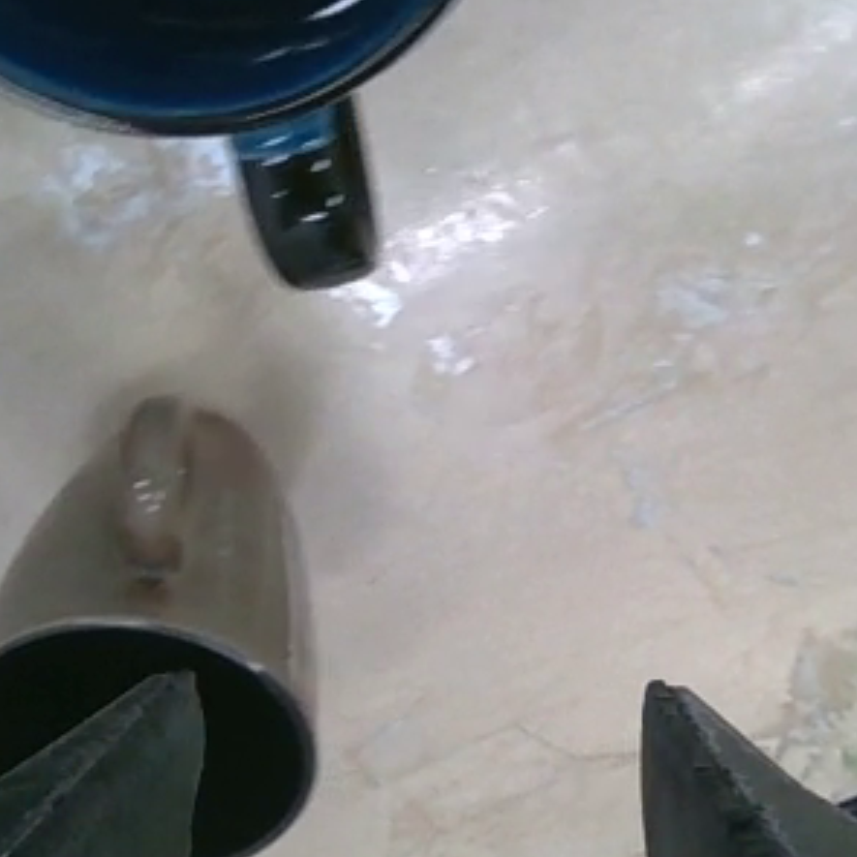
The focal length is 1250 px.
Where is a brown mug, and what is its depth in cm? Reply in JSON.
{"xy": [152, 605], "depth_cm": 20.9}
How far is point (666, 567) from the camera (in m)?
0.32
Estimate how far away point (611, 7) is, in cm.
23.8
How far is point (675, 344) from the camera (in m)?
0.28
